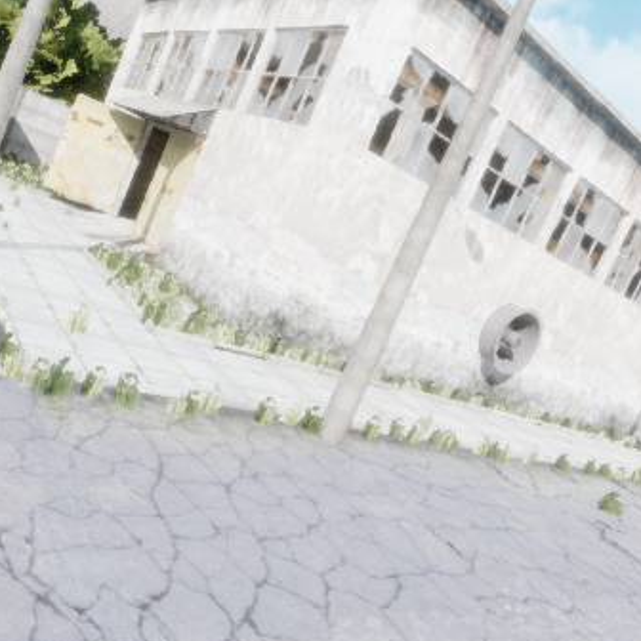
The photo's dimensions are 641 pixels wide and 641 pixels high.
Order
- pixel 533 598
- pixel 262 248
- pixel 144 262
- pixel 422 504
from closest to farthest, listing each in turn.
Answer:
pixel 533 598 → pixel 422 504 → pixel 262 248 → pixel 144 262

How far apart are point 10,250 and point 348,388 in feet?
27.9

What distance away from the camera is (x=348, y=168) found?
1421cm

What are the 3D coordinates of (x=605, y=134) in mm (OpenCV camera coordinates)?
(8985, -5943, 19202)

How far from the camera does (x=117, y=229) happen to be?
832 inches

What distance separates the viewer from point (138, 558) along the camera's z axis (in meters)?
5.51

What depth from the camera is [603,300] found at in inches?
892

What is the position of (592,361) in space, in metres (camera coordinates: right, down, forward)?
(10.27, 1.44, 23.73)

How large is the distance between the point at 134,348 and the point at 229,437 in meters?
3.02

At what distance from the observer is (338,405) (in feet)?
34.5

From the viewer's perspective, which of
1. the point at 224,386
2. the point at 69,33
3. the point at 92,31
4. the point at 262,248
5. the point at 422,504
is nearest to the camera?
the point at 422,504

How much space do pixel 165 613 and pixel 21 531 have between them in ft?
4.52

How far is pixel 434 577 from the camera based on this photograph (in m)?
7.68

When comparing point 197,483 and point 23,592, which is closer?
point 23,592

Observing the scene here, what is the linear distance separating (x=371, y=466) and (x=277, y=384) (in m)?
3.01

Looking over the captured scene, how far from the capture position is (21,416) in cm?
688

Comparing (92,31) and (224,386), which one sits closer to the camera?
(224,386)

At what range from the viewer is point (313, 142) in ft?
46.8

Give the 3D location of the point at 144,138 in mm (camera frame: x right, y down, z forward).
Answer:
(-6889, -7169, 23056)

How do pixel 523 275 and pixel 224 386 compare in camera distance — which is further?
pixel 523 275

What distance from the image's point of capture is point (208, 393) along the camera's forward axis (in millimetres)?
9295

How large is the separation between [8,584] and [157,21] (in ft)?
83.7

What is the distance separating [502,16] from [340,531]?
13.2 meters
